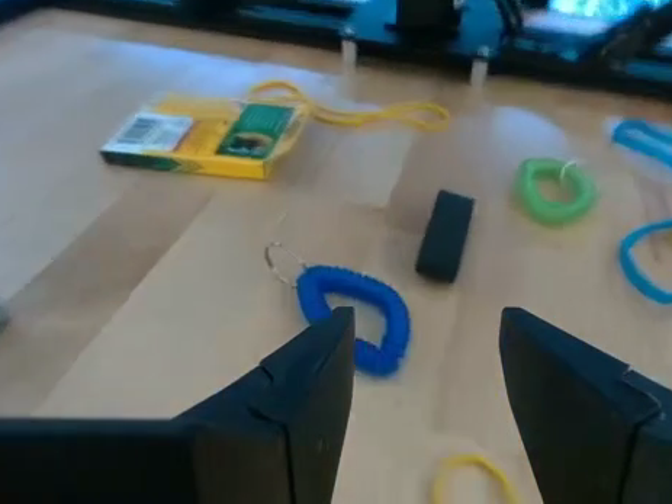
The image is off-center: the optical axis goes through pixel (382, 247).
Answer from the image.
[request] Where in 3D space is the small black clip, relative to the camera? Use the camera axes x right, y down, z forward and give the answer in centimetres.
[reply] (3.2, -0.6, 22.9)
